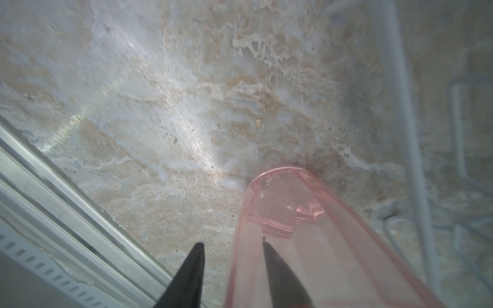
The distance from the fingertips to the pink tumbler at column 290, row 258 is 3.2 cm.
